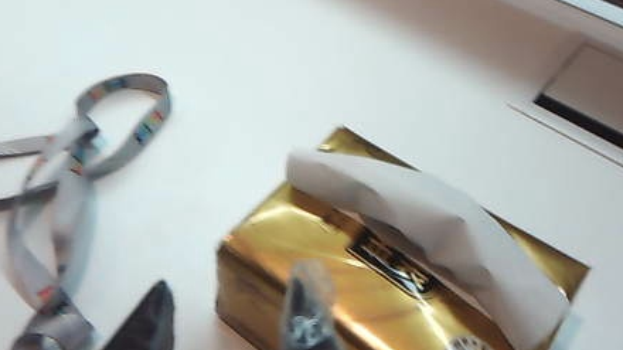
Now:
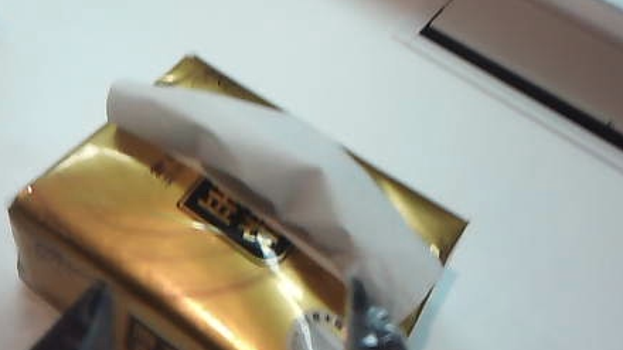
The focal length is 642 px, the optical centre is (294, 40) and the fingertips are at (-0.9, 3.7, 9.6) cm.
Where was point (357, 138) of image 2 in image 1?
[482, 194]
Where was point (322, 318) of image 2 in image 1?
[469, 342]
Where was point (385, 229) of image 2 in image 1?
[518, 271]
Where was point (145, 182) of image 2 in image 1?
[318, 230]
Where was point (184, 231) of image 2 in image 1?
[352, 270]
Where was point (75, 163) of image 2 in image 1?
[264, 215]
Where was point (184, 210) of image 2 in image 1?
[351, 253]
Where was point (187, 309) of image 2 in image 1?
[359, 331]
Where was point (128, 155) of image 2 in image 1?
[302, 209]
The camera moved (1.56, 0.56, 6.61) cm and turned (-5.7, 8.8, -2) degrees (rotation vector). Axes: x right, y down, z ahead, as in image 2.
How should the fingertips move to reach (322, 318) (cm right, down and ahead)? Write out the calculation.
Same point in image 1: (469, 342)
Lens distortion: small
With the camera's turn undone = (469, 342) rotated by (5.7, -8.8, 2) degrees = (353, 264)
Shift in y = 264 − 318 = -54 px
Pixels from centre = 264 − 40 = 224 px
Depth = (focal length × move down − pixels from centre × move ahead) / shift = (642 × 0.56 − 224 × 6.61) / (-54) = (359.52 − 1480.64) / (-54) = -1121.12 / (-54) = 20.8 cm
Right of the camera = (x − centre x) × depth / focal length = (322 − 294) × 20.8 / 642 = 0.9 cm
Down from the camera = (y − centre y) × depth / focal length = (318 − 40) × 20.8 / 642 = 9.0 cm
Offset = (right, down, depth) − fingertips = (0.9, 9.0, 20.8) − (-0.9, 3.7, 9.6) = (1.8, 5.3, 11.2) cm
Between the fingers? no
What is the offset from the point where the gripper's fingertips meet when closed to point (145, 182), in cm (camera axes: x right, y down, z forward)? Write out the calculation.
Same point in image 1: (318, 230)
Lens distortion: small
With the camera's turn undone = (318, 230) rotated by (5.7, -8.8, 2) degrees = (214, 162)
Shift in x = 214 − 145 = 69 px
Pixels from centre = 214 − 294 = -80 px
Depth = (focal length × move right − pixels from centre × move ahead) / shift = (642 × 1.56 − (-80) × 6.61) / 69 = (1001.52 − (-528.8)) / 69 = 1530.32 / 69 = 22.2 cm
Right of the camera = (x − centre x) × depth / focal length = (145 − 294) × 22.2 / 642 = -5.2 cm
Down from the camera = (y − centre y) × depth / focal length = (182 − 40) × 22.2 / 642 = 4.9 cm
Offset = (right, down, depth) − fingertips = (-5.2, 4.9, 22.2) − (-0.9, 3.7, 9.6) = (-4.3, 1.2, 12.6) cm
Between the fingers? no
